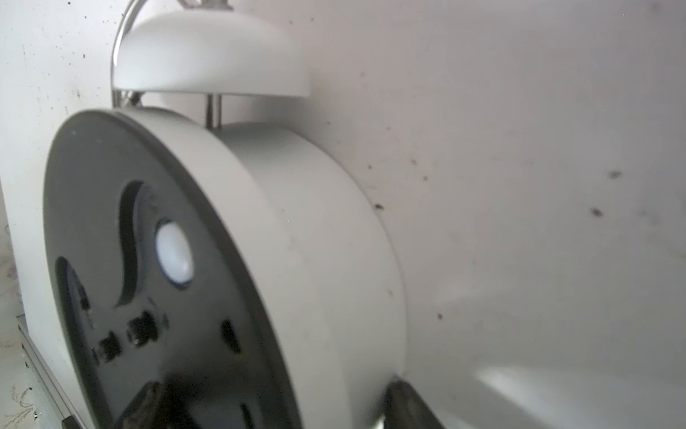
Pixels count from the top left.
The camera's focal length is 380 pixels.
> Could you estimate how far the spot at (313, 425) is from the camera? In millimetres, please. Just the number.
67
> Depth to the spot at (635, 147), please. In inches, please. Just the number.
2.9
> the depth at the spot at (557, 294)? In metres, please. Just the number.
0.087
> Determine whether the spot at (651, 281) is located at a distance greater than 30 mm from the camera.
Yes
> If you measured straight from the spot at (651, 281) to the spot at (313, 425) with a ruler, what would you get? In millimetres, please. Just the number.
63
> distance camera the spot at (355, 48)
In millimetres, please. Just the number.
95
